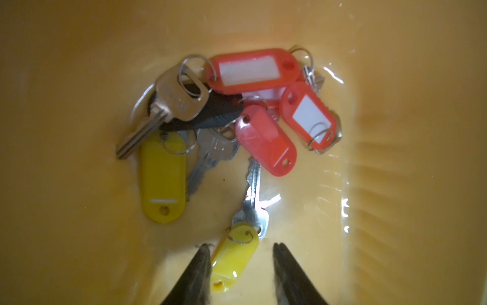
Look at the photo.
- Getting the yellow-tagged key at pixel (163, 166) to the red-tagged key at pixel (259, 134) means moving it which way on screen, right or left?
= right
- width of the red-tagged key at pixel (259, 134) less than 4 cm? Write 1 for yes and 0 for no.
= 1
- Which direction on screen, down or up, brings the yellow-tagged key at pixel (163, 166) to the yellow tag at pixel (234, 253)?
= down
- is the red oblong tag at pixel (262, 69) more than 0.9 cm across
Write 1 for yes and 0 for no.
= 1
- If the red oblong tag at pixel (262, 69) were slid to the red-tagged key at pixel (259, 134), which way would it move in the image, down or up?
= down
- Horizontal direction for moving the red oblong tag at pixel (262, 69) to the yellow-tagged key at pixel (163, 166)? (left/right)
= left
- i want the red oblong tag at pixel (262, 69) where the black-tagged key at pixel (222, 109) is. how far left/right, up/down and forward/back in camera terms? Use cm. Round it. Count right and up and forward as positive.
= -2, -2, 0
